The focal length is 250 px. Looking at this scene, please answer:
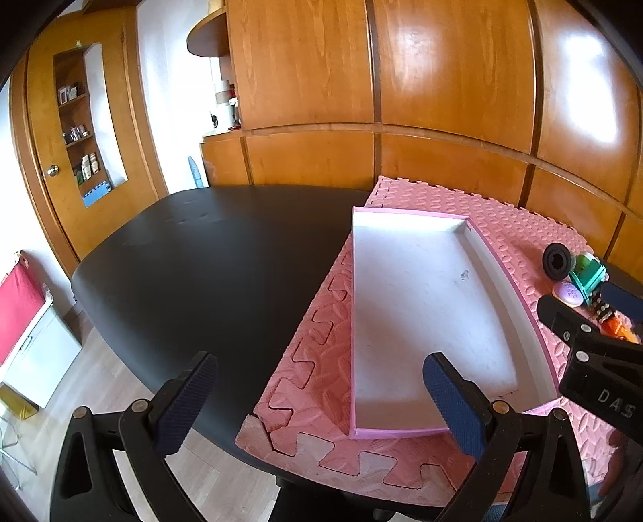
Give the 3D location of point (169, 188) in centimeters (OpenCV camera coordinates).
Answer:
(-117.1, -71.7, 158.1)

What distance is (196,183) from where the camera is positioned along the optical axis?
80.9 cm

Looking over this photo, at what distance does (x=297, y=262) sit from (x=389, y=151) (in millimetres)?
375

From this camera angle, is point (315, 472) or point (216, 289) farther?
point (216, 289)

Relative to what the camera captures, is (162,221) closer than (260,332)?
No

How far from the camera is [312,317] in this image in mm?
242

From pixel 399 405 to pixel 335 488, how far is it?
79 millimetres

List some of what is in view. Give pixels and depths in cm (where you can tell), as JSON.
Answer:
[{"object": "orange toy", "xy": [615, 327]}, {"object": "black table", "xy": [209, 261], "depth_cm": 37.8}, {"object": "lilac oval disc", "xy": [569, 293]}, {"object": "pink foam mat", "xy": [318, 353], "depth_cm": 20.9}, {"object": "wooden floor", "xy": [75, 409]}, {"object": "black round cap", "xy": [557, 261]}]

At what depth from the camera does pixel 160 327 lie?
0.910 feet

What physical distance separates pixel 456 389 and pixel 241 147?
75.8 centimetres

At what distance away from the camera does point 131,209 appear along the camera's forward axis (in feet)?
4.443

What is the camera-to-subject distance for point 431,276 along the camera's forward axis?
0.887 feet

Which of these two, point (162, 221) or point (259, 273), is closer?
point (259, 273)

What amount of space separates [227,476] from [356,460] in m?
0.710

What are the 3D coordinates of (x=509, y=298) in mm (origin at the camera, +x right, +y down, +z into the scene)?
(216, 20, 220)

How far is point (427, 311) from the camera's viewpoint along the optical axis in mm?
232

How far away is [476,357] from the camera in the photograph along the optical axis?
0.610 feet

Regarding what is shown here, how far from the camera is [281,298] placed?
0.283 metres
